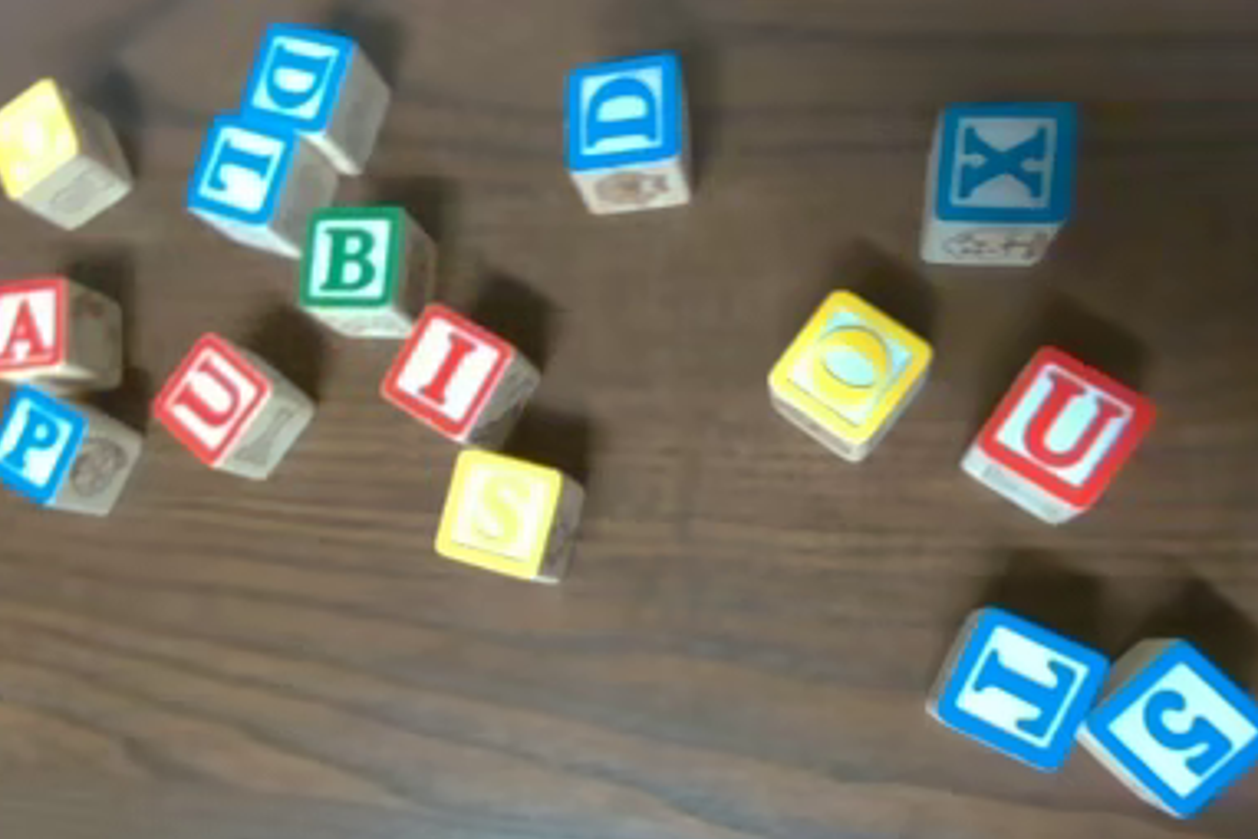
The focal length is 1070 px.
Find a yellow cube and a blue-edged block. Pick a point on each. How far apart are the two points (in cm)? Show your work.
Yellow cube: pixel (847, 376), depth: about 26.7 cm
Blue-edged block: pixel (1177, 735), depth: about 24.2 cm
Difference in the image plane: about 11.0 cm
Depth difference = 26.7 - 24.2 = 2.5 cm
Total distance = sqrt(difference in the image plane^2 + depth difference^2) = sqrt(11.0^2 + 2.5^2) = 11.3 cm
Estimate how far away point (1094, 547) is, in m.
0.277
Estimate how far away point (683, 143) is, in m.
0.283
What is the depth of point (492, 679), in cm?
31.9
